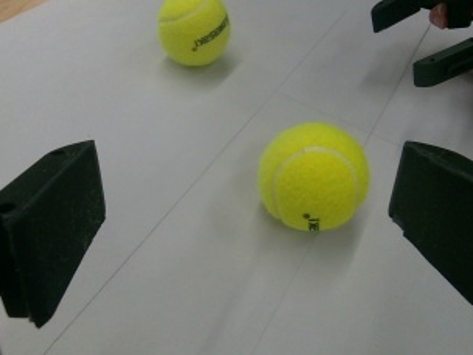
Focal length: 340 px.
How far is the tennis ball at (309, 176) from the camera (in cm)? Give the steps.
Physical size ≈ 6.2 cm
Edge pixels: (259, 176), (367, 176)
Apparent size = 367 - 259 = 108 px
Distance from the camera = focal length · physical size / apparent size = 340 · 6.2 / 108 = 19.5 cm
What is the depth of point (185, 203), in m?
0.233
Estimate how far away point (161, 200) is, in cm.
23.3
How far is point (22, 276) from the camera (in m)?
0.065
